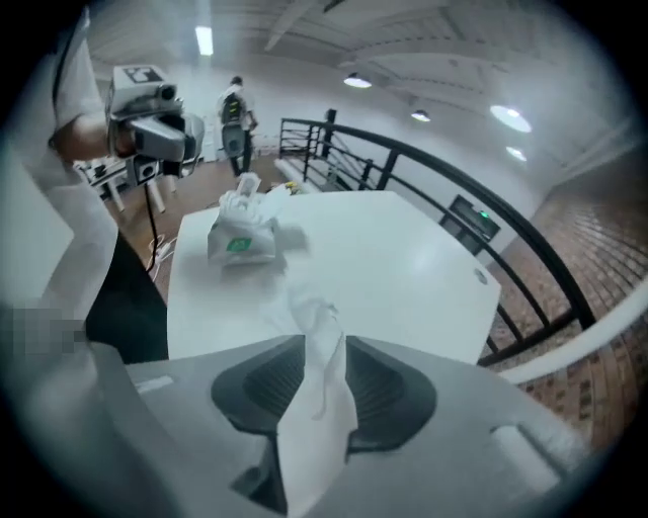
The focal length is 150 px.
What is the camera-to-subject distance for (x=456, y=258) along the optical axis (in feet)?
1.250

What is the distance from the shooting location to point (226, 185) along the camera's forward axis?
2.122 metres

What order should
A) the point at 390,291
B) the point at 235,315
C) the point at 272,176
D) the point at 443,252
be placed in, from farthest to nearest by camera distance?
the point at 272,176 > the point at 443,252 > the point at 390,291 > the point at 235,315

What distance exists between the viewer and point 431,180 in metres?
4.354

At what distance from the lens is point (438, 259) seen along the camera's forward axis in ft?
1.181

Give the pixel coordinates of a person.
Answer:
[234, 113]

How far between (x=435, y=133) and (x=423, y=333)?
21.172ft

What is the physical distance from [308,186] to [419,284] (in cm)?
219.3

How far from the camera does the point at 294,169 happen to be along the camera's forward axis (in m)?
2.461

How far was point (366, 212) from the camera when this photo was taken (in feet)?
1.466

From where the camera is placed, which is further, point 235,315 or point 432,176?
point 432,176

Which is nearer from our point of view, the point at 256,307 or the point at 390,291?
the point at 256,307

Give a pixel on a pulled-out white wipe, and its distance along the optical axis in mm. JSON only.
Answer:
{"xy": [320, 399], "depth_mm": 142}

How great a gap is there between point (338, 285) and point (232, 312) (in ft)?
0.564

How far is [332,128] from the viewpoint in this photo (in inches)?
50.98

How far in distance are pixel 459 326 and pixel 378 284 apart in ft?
0.615

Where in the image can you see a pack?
(243, 235)

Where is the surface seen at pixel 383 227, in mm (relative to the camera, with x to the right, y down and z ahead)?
(163, -92, 412)

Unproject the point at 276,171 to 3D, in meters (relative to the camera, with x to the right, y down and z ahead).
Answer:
(-0.974, -1.774, 2.757)

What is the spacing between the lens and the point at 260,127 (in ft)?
10.153
